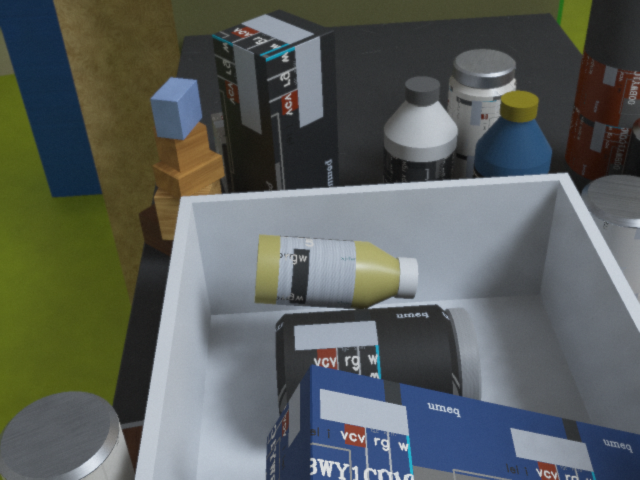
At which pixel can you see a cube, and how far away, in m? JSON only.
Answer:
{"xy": [184, 149], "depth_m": 0.654}

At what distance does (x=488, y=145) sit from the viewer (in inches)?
25.72

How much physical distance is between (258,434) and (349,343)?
0.355 feet

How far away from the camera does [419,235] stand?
2.062ft

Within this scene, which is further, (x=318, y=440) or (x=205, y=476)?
(x=205, y=476)

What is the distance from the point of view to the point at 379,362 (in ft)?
1.68

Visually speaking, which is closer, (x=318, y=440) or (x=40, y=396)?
(x=318, y=440)

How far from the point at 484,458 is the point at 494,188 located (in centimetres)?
26.7

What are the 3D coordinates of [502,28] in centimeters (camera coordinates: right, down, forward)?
(26.3, -30.4, 113.0)

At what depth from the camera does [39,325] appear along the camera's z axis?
1.94 meters

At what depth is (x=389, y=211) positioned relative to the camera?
2.010 feet

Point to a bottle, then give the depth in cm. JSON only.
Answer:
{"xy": [330, 273], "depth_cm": 54.3}

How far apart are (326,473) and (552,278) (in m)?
0.35

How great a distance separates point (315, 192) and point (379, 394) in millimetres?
241

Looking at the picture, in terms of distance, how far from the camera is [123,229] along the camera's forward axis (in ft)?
5.41

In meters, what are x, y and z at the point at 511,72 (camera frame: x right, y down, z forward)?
(0.169, -0.148, 0.694)

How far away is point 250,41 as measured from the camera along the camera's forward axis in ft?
2.10

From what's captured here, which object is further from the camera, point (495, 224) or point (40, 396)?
point (40, 396)

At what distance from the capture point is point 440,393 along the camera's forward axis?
16.05 inches
